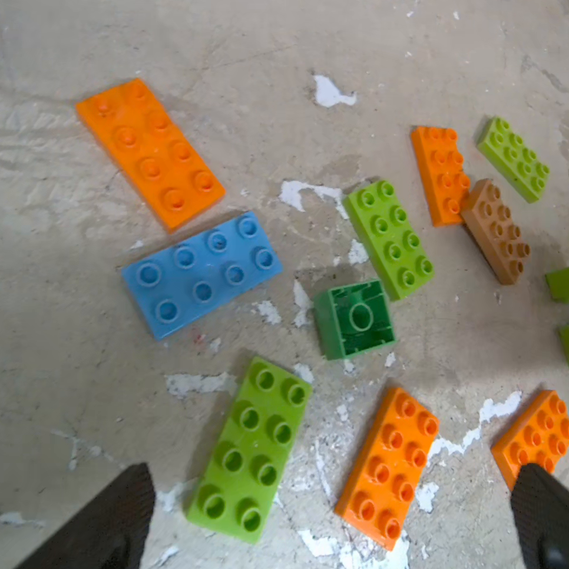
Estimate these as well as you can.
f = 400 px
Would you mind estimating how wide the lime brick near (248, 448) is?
Around 32mm.
